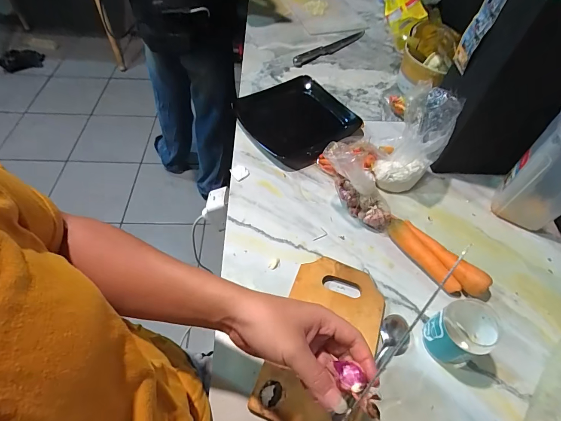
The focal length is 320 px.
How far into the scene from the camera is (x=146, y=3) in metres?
0.881

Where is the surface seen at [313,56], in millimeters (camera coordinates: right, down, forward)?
(88, -411, 859)

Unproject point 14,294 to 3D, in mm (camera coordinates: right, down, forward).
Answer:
(-143, 45, 172)

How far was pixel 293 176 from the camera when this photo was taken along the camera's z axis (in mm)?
622

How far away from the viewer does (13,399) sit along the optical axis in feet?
0.509

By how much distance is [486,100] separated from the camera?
496 millimetres

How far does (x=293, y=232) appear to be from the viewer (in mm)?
550

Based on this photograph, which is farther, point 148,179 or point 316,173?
point 148,179

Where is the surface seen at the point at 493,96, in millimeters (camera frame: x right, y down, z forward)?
(321, -173, 485)

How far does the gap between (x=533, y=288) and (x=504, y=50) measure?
363mm

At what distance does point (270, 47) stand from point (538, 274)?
2.627ft

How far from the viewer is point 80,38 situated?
2252 millimetres

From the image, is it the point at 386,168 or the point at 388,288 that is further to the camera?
the point at 386,168

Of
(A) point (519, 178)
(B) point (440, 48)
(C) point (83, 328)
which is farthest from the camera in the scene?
(B) point (440, 48)

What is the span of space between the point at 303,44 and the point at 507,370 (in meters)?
0.858

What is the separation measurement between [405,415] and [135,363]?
339 millimetres

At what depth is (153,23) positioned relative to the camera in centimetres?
94.0

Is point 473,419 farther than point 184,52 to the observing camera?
No

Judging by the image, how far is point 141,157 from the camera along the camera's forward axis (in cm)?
183.0

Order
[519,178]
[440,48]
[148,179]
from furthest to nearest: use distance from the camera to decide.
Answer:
[148,179] → [440,48] → [519,178]

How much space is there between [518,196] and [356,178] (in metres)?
0.273

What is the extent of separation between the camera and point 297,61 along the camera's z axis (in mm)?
838

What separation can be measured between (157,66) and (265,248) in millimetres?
900
